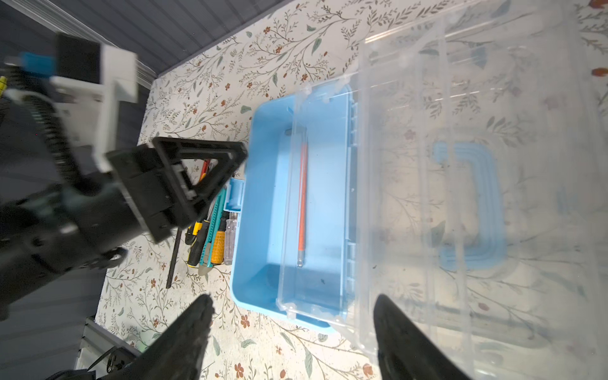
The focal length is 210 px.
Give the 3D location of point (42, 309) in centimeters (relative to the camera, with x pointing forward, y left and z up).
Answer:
(53.0, 62.6, -29.1)

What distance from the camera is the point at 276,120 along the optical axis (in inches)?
13.86

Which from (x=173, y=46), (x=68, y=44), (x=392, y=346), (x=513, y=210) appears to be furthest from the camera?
(x=173, y=46)

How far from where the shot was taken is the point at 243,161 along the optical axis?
20.9 centimetres

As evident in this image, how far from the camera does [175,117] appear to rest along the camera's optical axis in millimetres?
599

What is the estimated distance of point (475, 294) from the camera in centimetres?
21.1

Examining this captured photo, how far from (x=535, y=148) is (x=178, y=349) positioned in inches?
12.80

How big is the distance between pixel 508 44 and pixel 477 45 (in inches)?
1.09

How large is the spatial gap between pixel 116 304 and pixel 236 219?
0.430 meters

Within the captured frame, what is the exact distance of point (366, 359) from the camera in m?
0.245

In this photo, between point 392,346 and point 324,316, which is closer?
point 392,346

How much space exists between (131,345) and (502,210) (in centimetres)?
69.8

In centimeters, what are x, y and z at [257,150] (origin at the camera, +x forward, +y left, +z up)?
(33.3, 5.7, 5.1)

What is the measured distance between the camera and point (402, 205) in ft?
0.859

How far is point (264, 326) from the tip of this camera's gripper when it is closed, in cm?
27.3

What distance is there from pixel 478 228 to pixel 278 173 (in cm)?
27.0

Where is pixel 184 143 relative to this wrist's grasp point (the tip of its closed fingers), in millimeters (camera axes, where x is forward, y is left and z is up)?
(75, 85, 81)

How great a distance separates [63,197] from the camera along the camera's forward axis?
14.3 centimetres

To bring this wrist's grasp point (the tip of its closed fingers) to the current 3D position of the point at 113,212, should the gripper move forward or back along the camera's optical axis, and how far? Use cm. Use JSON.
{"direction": "forward", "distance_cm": 5.7}

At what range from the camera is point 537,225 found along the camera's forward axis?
0.657ft

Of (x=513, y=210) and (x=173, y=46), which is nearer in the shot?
(x=513, y=210)

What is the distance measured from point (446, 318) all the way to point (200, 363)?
244 millimetres

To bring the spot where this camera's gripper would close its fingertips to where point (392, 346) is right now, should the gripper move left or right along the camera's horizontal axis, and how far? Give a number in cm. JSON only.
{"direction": "right", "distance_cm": 3.8}

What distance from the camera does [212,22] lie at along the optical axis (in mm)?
567

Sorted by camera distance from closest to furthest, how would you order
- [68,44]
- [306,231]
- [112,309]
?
1. [68,44]
2. [306,231]
3. [112,309]

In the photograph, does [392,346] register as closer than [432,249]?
Yes

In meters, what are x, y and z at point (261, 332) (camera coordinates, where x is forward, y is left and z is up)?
(0.321, 0.048, -0.207)
